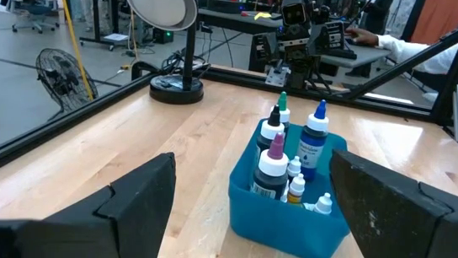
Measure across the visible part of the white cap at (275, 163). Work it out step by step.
Physical span ~ 2.8 cm
Edges: (259, 160), (285, 166)
Span in the image = sqrt((285 - 259)**2 + (166 - 160)**2) = 27 px
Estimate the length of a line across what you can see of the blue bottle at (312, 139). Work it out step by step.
Physical span ~ 3.3 cm
Edges: (300, 135), (324, 143)
Span in the image = sqrt((324 - 300)**2 + (143 - 135)**2) = 25 px
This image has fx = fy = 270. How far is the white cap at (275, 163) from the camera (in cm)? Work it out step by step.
Distance from the camera = focal length * physical span / span in the image = 270 * 2.8 / 27 = 28.0 cm
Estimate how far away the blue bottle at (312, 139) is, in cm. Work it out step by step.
Distance from the camera = focal length * physical span / span in the image = 270 * 3.3 / 25 = 35.6 cm
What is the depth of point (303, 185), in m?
0.326
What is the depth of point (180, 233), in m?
0.306
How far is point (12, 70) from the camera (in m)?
2.764
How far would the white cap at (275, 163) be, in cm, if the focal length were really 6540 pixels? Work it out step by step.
Distance from the camera = focal length * physical span / span in the image = 6540 * 2.8 / 27 = 678.2 cm
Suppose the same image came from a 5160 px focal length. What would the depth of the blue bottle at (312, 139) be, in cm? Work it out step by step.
Distance from the camera = focal length * physical span / span in the image = 5160 * 3.3 / 25 = 681.1 cm
